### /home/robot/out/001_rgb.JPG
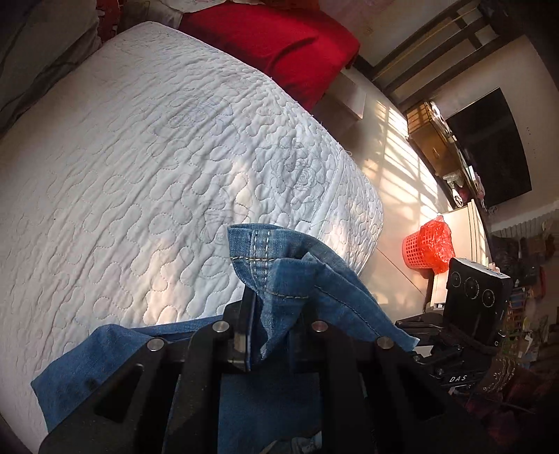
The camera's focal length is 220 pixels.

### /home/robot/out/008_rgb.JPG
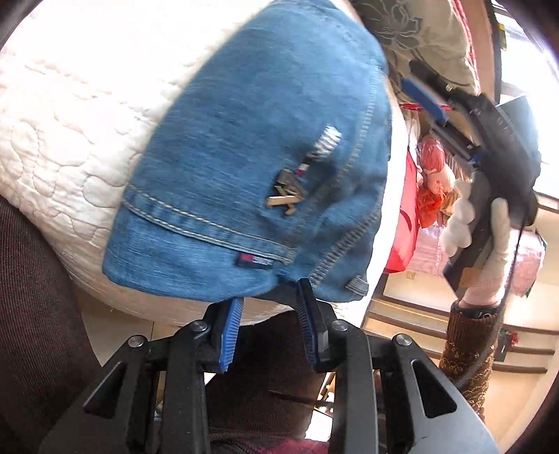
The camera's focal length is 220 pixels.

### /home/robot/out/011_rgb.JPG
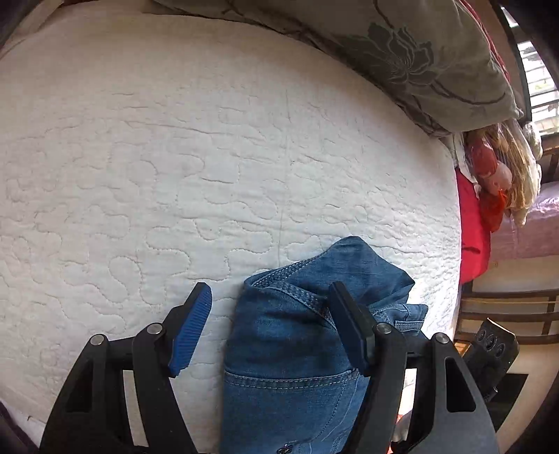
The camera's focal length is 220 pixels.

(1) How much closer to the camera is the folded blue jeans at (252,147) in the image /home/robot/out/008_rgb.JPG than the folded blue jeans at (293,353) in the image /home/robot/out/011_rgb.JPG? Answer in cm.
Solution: 3.2
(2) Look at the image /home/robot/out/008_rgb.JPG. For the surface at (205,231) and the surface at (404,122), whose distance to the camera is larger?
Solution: surface at (404,122)
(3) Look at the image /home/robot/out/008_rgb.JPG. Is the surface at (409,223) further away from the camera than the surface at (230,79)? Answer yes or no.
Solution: yes
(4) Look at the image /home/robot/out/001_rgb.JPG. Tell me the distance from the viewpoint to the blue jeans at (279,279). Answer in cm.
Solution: 8.7
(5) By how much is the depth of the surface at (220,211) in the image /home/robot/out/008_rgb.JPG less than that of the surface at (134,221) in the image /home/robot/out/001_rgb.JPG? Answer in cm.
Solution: 9.6
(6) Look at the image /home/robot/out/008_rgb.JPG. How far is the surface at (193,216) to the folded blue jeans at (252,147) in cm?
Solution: 3.8
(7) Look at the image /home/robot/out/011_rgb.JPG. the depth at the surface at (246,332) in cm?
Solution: 12.1
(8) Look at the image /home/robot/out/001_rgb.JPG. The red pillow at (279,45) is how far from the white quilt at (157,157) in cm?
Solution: 42.6
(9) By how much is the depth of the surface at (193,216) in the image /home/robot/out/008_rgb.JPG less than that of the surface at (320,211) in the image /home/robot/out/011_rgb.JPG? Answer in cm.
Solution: 9.3
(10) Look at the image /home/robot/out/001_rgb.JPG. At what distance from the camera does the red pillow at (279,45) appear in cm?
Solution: 37.7
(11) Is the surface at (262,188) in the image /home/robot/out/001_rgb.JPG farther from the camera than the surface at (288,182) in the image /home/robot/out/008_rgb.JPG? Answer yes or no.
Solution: yes
